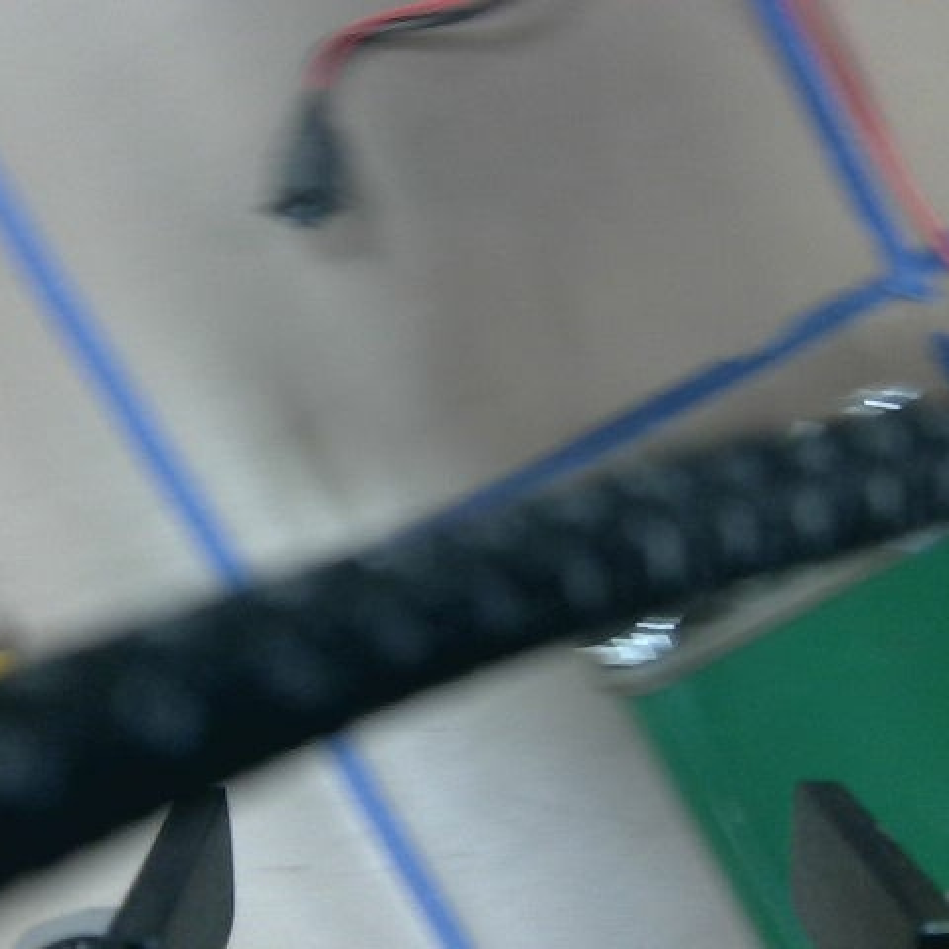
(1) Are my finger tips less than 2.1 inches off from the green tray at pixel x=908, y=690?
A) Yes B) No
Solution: B)
